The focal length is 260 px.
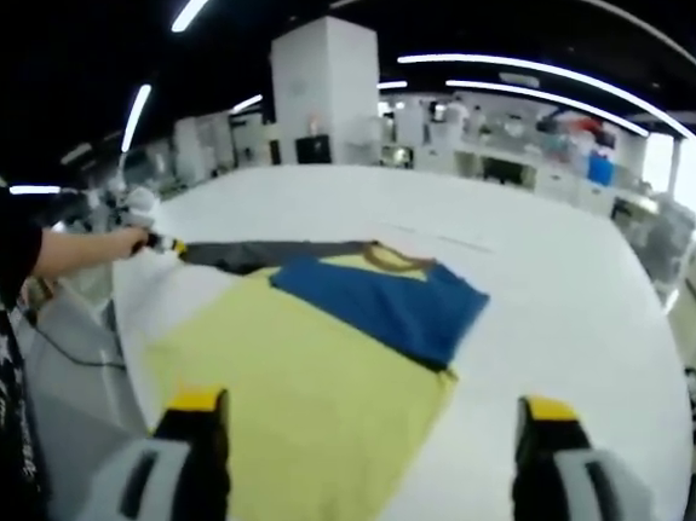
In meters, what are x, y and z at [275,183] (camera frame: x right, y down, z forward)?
(-0.342, -0.364, 1.123)

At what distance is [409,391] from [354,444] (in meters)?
0.076

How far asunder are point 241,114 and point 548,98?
7.463 metres

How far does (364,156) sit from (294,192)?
7.545 ft

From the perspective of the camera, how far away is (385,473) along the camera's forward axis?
15.0cm

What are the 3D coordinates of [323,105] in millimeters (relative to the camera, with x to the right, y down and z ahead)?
(-308, -1786, 2535)

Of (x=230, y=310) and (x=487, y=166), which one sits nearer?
(x=230, y=310)

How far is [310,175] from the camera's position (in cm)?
116.4

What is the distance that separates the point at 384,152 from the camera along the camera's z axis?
114.54 inches

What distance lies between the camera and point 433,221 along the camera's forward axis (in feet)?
1.870

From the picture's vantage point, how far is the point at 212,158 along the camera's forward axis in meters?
5.200

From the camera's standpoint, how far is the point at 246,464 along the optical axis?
159mm

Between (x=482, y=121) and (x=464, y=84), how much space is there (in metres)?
1.156

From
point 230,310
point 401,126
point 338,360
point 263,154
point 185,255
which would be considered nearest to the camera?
point 338,360

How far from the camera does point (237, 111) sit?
516.6 cm

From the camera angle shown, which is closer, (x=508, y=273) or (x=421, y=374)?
(x=421, y=374)

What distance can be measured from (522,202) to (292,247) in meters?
0.733

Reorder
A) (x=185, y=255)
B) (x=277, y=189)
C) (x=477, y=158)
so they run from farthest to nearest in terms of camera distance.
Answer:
(x=477, y=158), (x=277, y=189), (x=185, y=255)

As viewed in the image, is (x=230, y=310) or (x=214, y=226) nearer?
(x=230, y=310)

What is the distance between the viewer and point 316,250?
479 millimetres

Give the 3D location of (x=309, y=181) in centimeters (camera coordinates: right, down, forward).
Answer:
(-16.7, -33.5, 104.2)

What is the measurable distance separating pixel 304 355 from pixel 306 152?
9.265ft

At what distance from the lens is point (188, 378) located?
0.244 metres
